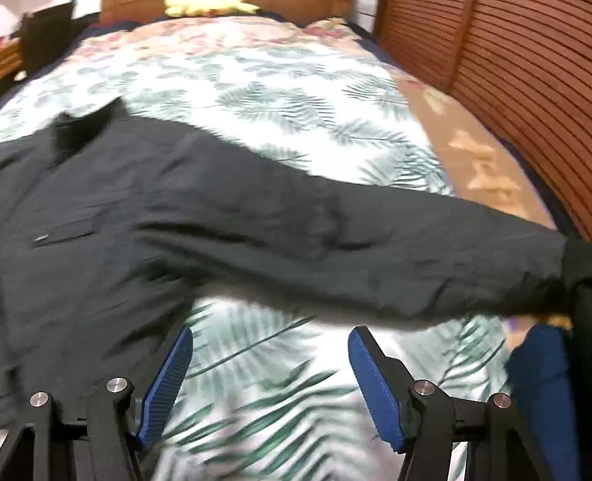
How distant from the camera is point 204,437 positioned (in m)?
0.133

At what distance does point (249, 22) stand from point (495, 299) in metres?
1.365

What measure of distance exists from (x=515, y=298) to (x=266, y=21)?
55.40 inches

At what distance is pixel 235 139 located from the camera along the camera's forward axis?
335mm

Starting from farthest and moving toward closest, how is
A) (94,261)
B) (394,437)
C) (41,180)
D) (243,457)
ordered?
(41,180) > (94,261) > (243,457) > (394,437)

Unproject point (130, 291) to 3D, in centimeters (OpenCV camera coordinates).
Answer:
(-10.9, 3.3, 16.6)

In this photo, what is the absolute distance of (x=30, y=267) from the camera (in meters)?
0.177

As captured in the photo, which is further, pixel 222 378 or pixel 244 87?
pixel 244 87

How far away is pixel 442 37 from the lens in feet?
2.055

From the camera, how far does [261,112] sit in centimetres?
38.5

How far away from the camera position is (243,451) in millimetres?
129

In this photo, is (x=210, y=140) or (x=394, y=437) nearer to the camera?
(x=394, y=437)

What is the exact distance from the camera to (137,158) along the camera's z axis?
27.9cm

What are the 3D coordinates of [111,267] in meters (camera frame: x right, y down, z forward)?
(-0.131, 0.018, 0.175)

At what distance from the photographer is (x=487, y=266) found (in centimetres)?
19.3

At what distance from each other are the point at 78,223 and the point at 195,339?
0.168 m

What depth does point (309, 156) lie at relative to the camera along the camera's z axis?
12.71 inches

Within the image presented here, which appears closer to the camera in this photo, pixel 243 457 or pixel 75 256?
pixel 243 457

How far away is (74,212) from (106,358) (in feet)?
0.580

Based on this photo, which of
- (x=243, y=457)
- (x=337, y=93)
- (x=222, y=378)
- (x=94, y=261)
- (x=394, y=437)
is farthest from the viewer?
(x=337, y=93)

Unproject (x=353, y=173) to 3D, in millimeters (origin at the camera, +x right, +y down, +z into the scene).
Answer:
(63, -72, 303)

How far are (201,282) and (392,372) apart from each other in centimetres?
15.1

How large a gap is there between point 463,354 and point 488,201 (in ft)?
0.596
